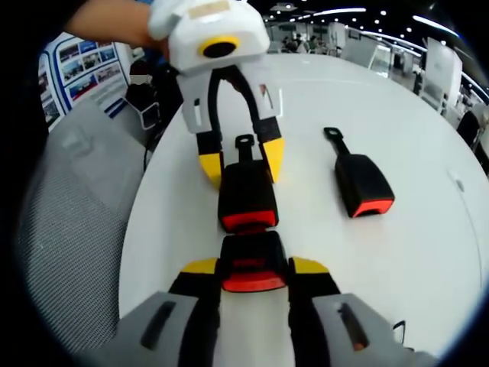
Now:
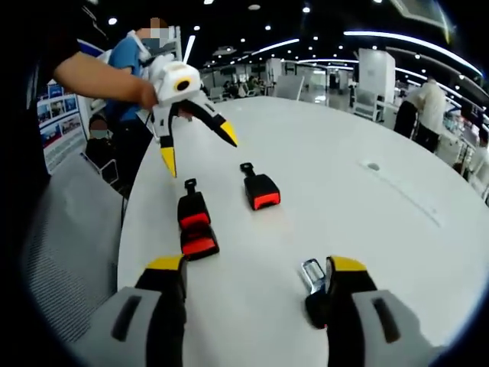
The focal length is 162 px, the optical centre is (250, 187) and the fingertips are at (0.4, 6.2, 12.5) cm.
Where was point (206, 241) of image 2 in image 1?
[270, 279]
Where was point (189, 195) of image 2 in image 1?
[242, 163]
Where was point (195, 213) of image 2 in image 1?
[252, 212]
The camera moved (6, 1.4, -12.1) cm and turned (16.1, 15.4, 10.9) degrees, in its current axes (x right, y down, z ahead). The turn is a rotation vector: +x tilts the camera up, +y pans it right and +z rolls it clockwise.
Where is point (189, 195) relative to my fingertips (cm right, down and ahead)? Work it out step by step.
Match in image 1: (242, 163)
Lens distortion: small
Corrected for the turn = (242, 163) rotated by (-16.1, -15.4, -10.9) degrees = (196, 215)
Parallax in y = 215 - 195 = 20 px
Pixels from centre = 215 - 187 = 28 px
Depth = (focal length * move down - pixels from centre * move ahead) / parallax = (162 * 1.4 - 28 * (-12.1)) / 20 = (226.8 - (-338.8)) / 20 = 565.6 / 20 = 28.3 cm
Right of the camera ≈ -11.2 cm
Down from the camera ≈ 1.5 cm
Offset = (right, down, depth) - fingertips = (-11.2, 1.5, 28.3) - (0.4, 6.2, 12.5) = (-11.6, -4.7, 15.8) cm
Is that point where the fingertips would close? no
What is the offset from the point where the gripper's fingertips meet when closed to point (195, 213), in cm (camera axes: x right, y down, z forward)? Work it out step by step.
Match in image 1: (252, 212)
Lens distortion: small
Corrected for the turn = (252, 212) rotated by (-16.1, -15.4, -10.9) degrees = (216, 267)
Parallax in y = 267 - 213 = 54 px
Pixels from centre = 267 - 187 = 80 px
Depth = (focal length * move down - pixels from centre * move ahead) / parallax = (162 * 1.4 - 80 * (-12.1)) / 54 = (226.8 - (-968)) / 54 = 1194.8 / 54 = 22.1 cm
Right of the camera ≈ -7.9 cm
Down from the camera ≈ 3.8 cm
Offset = (right, down, depth) - fingertips = (-7.9, 3.8, 22.1) - (0.4, 6.2, 12.5) = (-8.3, -2.4, 9.6) cm
Is that point where the fingertips would close? no
